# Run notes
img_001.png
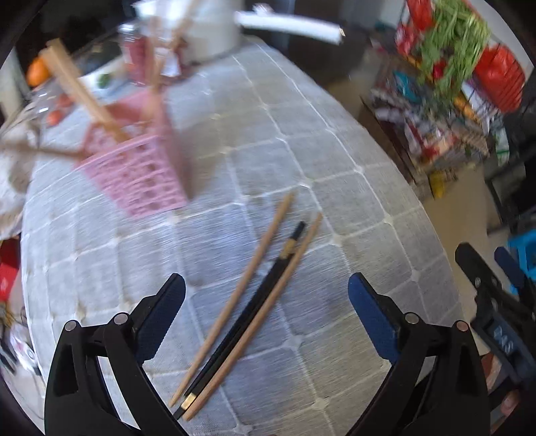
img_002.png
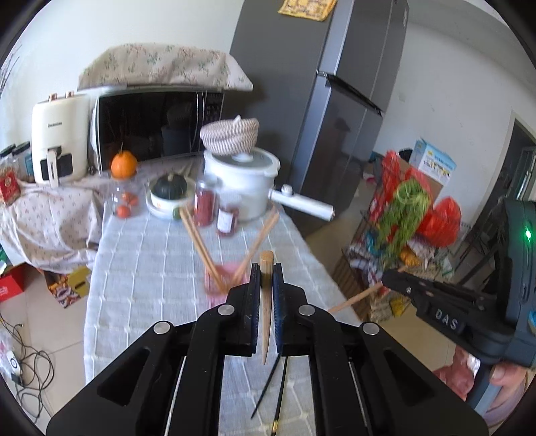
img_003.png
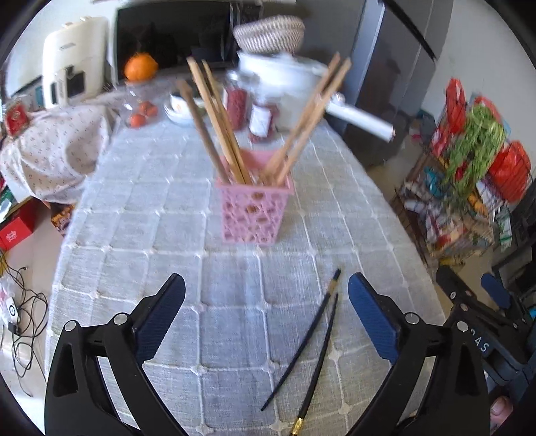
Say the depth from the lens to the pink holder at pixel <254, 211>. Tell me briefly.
I'd estimate 0.225 metres.
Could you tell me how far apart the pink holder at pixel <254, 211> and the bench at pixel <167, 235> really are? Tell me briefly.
~0.133 metres
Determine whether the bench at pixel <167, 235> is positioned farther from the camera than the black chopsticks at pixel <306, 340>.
Yep
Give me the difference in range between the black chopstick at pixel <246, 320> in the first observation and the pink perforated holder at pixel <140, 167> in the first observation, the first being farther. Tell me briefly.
My estimate is 0.028 metres.
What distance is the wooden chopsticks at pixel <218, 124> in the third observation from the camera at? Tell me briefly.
Around 0.202 metres.
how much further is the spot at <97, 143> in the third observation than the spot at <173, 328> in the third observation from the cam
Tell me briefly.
Roughly 0.260 metres farther from the camera.
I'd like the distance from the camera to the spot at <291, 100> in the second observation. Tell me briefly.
It's roughly 0.684 metres from the lens.
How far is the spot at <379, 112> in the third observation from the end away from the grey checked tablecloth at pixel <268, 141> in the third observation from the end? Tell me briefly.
It comes to 0.399 metres.
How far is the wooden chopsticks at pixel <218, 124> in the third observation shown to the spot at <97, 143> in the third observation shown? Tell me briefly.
That's roughly 0.549 metres.
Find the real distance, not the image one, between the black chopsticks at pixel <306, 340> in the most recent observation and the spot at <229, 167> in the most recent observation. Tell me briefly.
Straight line: 0.213 metres.
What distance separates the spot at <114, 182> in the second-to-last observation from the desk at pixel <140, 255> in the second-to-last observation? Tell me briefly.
It's about 0.237 metres.
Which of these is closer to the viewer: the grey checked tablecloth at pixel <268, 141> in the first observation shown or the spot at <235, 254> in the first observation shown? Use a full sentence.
The spot at <235, 254> in the first observation shown is in front.
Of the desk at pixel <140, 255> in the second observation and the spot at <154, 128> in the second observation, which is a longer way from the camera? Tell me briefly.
Farther: the spot at <154, 128> in the second observation
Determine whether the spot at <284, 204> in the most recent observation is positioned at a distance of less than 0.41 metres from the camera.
Yep
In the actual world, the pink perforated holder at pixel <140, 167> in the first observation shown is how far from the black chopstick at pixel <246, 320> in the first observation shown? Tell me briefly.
Around 0.149 metres.
